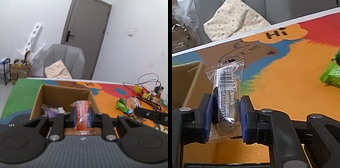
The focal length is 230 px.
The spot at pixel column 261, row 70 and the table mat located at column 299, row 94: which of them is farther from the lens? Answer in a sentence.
Of the spot at pixel column 261, row 70 and the table mat located at column 299, row 94, the camera is farther from the spot at pixel column 261, row 70.

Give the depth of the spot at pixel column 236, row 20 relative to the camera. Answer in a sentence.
From the lens, the spot at pixel column 236, row 20 is about 108.5 cm away.

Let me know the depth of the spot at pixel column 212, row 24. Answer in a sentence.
The photo places the spot at pixel column 212, row 24 at a depth of 107.5 cm.

